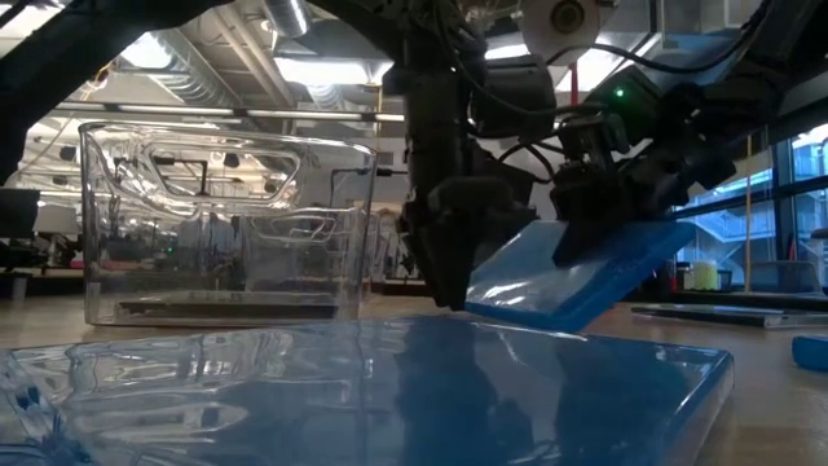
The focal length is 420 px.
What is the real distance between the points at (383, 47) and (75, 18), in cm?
27.2
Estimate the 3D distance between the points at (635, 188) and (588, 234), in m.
0.060
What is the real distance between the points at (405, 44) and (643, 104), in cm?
23.5
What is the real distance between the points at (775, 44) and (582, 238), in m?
0.274
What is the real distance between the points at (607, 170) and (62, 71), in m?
0.494
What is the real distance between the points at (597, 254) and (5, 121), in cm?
53.2
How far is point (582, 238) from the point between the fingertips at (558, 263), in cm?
2.8
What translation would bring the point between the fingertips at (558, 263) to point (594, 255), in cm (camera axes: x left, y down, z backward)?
-3.0, -0.7, 0.2
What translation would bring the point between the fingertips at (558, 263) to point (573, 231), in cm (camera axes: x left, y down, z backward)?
-1.5, -2.7, -0.4
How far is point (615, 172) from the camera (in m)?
0.371
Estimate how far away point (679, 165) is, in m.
0.377
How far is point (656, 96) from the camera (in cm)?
42.4
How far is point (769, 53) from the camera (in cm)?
39.6
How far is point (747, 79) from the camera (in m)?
0.382
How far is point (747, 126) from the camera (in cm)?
38.7
